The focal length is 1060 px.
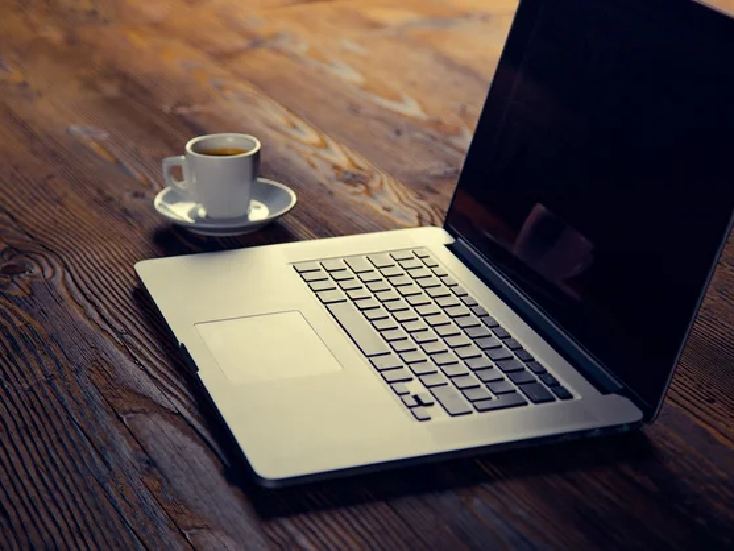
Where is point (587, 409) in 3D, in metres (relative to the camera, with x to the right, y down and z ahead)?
(0.16, 0.10, 0.79)

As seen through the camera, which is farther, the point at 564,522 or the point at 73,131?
the point at 73,131

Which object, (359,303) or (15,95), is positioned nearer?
(359,303)

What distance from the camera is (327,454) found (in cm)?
72

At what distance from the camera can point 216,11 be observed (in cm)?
190

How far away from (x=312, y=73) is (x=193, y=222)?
592 mm

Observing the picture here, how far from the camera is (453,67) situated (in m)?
1.69

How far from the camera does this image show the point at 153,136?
53.7 inches

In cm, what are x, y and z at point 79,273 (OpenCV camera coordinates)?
(-28, 0, 102)

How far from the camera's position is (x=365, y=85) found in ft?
5.19

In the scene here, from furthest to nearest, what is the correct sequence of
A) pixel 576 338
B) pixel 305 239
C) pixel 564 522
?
pixel 305 239 > pixel 576 338 > pixel 564 522

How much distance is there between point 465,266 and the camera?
101cm

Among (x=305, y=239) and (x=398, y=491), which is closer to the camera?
(x=398, y=491)

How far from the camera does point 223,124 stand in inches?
55.5

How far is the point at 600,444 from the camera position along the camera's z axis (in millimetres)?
777

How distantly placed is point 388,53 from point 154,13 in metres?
0.45

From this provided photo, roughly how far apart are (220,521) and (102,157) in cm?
72

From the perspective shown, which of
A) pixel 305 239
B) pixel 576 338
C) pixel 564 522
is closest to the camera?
pixel 564 522

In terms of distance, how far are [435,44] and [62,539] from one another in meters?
1.29

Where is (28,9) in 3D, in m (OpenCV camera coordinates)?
(-0.59, -0.47, 1.86)

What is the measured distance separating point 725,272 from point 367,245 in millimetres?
357

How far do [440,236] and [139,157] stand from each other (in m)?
0.43

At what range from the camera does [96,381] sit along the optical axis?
84cm
